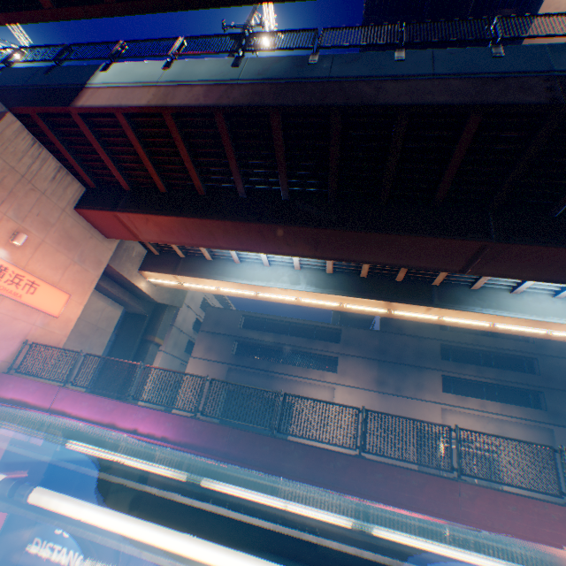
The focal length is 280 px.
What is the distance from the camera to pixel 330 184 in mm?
9859

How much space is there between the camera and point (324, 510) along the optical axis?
3895 millimetres

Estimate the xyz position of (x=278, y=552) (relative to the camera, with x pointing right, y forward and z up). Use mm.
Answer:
(-27, 1583, -1506)

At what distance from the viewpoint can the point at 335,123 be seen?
26.4 feet

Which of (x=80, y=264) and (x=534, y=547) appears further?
(x=80, y=264)

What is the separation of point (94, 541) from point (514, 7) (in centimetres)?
2831

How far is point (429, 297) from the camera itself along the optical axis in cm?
1402

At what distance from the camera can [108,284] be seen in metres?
16.7

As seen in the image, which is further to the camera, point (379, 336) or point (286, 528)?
point (379, 336)

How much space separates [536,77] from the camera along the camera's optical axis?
7.12 metres

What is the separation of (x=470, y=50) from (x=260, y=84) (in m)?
5.99

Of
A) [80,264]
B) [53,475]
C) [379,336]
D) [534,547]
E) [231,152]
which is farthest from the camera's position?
[379,336]

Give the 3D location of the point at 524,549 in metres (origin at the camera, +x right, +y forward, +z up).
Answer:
(2.89, 3.39, -3.19)

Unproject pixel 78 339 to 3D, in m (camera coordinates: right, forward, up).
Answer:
(-11.95, 16.52, -3.28)

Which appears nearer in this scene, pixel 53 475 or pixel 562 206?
pixel 53 475

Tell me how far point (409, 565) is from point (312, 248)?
1028 cm

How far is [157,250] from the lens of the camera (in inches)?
680

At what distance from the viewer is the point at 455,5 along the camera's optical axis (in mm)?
15227

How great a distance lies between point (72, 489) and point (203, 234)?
427 inches

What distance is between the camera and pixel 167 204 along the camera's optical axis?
11.6 metres

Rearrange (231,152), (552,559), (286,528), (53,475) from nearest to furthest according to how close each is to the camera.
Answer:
(286,528)
(53,475)
(552,559)
(231,152)

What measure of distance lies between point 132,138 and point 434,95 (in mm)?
9578

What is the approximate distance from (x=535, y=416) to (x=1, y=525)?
34315 millimetres
